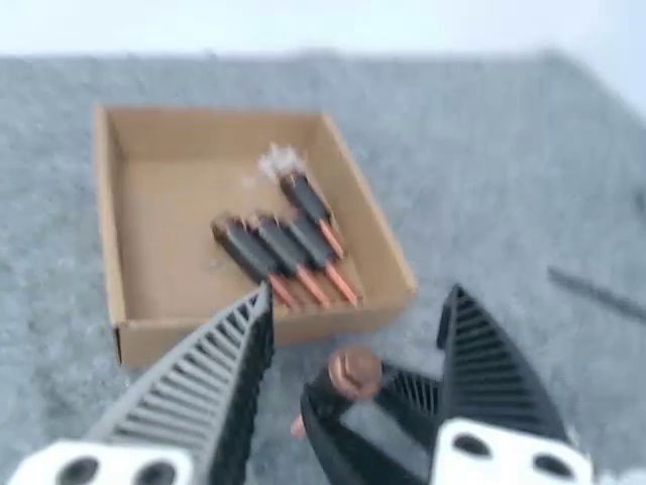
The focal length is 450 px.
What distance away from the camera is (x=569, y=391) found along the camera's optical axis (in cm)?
26.5

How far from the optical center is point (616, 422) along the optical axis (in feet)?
0.853

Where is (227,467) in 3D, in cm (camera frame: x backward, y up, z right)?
(-8.2, -4.0, -1.7)

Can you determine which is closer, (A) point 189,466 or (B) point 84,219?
(A) point 189,466

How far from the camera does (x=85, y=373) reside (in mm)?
210

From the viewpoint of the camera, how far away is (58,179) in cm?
28.0

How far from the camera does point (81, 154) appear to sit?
11.84 inches

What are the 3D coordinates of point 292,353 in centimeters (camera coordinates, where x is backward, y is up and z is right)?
(-24.6, -5.8, -1.6)

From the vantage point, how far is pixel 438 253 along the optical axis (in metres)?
0.318

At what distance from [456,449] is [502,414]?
1.5 cm

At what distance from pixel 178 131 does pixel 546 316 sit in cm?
26.8

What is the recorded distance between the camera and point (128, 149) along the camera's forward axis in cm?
29.9

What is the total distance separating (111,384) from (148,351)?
2.3cm

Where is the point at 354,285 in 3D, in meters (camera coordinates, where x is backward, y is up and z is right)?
(-0.289, -0.025, 0.021)

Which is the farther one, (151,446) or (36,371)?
(36,371)

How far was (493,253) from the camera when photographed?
32.7cm

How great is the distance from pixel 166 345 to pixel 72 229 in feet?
0.332

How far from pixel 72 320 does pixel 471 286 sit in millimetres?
236

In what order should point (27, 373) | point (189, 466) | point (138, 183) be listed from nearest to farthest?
point (189, 466) < point (27, 373) < point (138, 183)

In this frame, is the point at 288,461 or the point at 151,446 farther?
the point at 288,461

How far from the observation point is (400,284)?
0.261 metres

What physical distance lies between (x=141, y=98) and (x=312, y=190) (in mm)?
157

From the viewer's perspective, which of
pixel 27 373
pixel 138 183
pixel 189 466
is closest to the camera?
pixel 189 466
